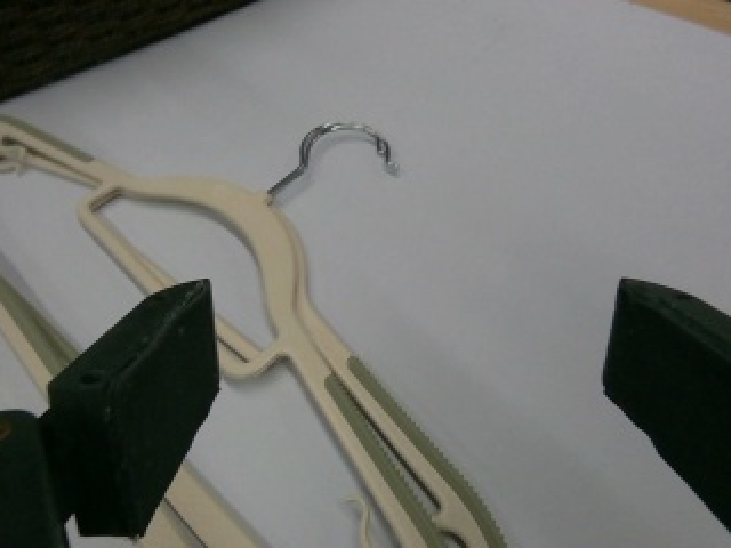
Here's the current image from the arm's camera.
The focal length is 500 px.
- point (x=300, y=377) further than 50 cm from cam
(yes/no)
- No
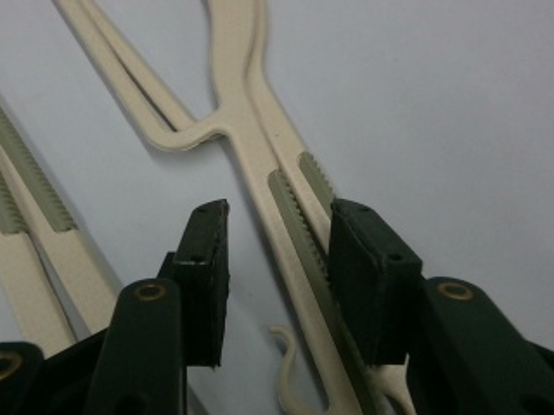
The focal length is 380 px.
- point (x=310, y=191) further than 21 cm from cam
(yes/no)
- No
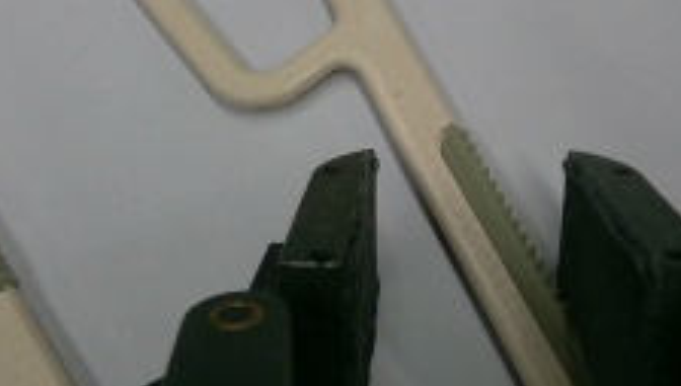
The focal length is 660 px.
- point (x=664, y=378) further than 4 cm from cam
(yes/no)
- Yes
